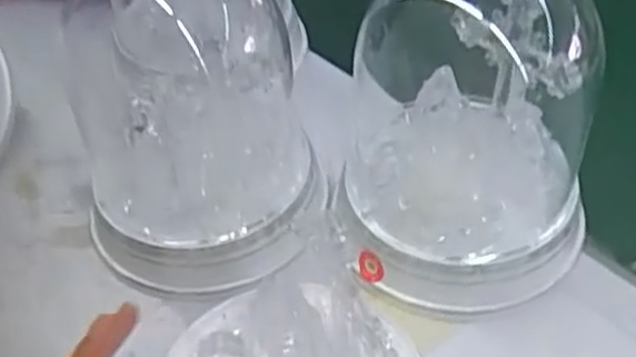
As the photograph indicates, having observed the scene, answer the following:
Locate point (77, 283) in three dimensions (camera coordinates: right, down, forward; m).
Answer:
(-0.155, 0.068, 0.526)

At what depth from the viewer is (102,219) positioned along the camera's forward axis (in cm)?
50.2

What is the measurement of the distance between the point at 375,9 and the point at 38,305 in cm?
28.8

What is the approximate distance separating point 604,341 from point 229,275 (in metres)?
0.215

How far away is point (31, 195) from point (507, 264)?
1.062ft

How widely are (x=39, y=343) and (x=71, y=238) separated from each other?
0.260ft

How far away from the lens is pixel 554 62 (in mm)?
437

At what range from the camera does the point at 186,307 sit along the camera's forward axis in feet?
1.610

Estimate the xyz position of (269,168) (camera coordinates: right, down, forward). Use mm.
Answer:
(-30, -6, 519)

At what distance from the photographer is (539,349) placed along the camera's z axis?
458 mm

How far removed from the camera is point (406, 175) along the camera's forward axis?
493 millimetres

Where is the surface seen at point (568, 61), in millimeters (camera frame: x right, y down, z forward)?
(130, -60, 436)

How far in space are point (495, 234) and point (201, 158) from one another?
18.6 cm

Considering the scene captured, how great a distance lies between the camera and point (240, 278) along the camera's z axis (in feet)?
1.598

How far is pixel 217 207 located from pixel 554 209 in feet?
0.664

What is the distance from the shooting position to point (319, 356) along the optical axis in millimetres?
417

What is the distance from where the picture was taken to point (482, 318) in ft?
1.540

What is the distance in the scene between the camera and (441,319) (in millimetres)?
472
